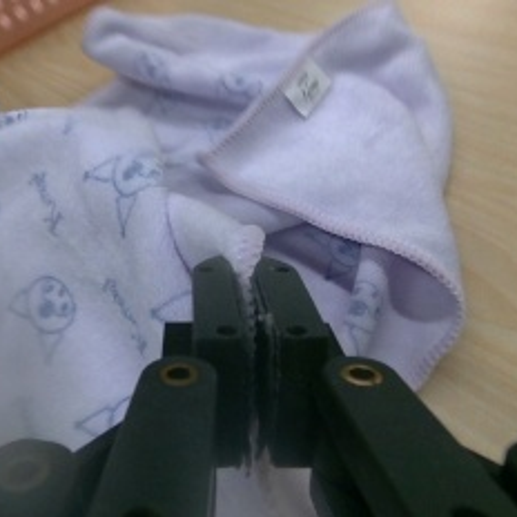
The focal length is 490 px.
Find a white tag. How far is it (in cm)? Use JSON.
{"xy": [306, 88], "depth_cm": 23.0}
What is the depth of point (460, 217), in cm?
20.6
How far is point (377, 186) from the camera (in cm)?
19.6
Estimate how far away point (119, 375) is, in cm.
15.9
